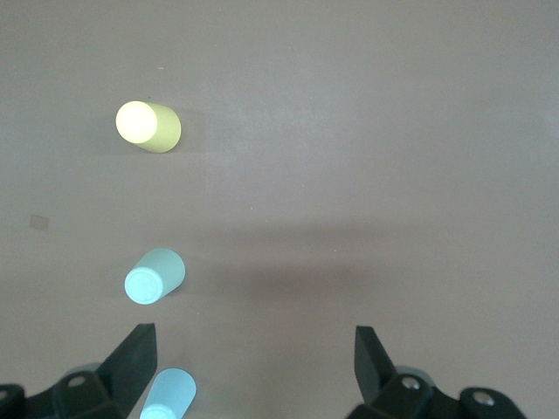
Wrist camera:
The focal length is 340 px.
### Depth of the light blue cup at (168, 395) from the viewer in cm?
53.3

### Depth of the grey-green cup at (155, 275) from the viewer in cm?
48.7

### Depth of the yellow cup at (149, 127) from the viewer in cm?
45.4

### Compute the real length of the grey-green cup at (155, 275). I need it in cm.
9.8

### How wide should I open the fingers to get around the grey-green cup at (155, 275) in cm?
6.7

